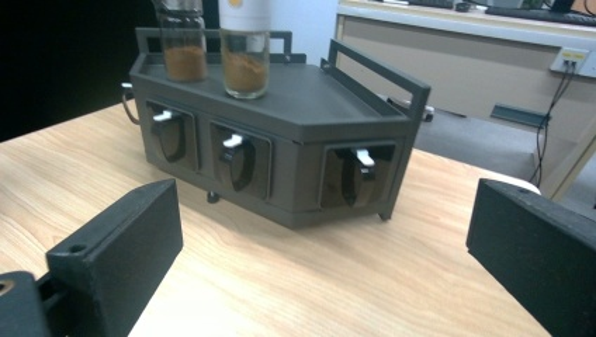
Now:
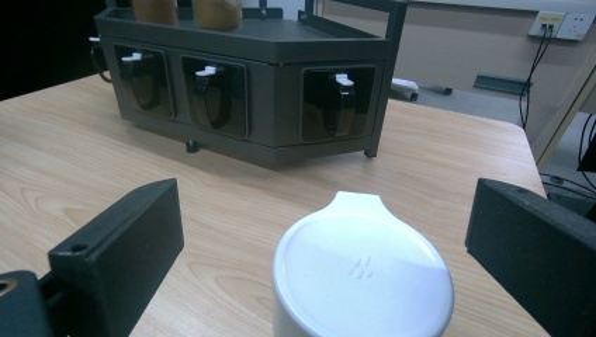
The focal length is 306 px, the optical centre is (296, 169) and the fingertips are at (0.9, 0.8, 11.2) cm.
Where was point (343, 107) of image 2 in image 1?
[362, 181]
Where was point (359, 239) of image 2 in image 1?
out of view
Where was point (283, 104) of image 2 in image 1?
[304, 177]
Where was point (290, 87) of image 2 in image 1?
[312, 162]
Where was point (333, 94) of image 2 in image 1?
[353, 167]
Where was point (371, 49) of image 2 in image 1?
[393, 128]
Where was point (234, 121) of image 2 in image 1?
[255, 185]
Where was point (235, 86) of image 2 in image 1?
[259, 153]
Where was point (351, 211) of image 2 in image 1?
out of view
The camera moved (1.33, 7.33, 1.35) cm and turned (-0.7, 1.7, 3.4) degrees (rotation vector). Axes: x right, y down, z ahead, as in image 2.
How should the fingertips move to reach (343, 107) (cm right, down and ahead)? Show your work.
In image 1: (362, 181)
Lens distortion: small
Corrected for the turn = (362, 181) rotated by (0.7, -1.7, -3.4) degrees = (353, 174)
Disparity in y = 174 - 107 = 67 px
Pixels from centre = 174 - 169 = 5 px
Depth = (focal length × move down - pixels from centre × move ahead) / disparity = (306 × 7.33 - 5 × 1.35) / 67 = (2242.98 - 6.75) / 67 = 2236.23 / 67 = 33.4 cm
Right of the camera = (x - centre x) × depth / focal length = (343 - 296) × 33.4 / 306 = 5.1 cm
Down from the camera = (y - centre y) × depth / focal length = (107 - 169) × 33.4 / 306 = -6.8 cm
Offset = (right, down, depth) - fingertips = (5.1, -6.8, 33.4) - (0.9, 0.8, 11.2) = (4.2, -7.6, 22.2) cm
If I closed now, would that point be between the fingertips? no
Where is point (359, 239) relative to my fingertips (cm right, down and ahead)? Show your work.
In image 1: out of view, so can't triangulate
Estimated depth ≈ 11.8 cm
Right of the camera = (x - centre x) × depth / focal length = (359 - 296) × 11.8 / 306 = 2.4 cm
Down from the camera = (y - centre y) × depth / focal length = (239 - 169) × 11.8 / 306 = 2.7 cm
Offset = (right, down, depth) - fingertips = (2.4, 2.7, 11.8) - (0.9, 0.8, 11.2) = (1.5, 1.9, 0.6) cm
If I closed now, would that point be between the fingertips? no
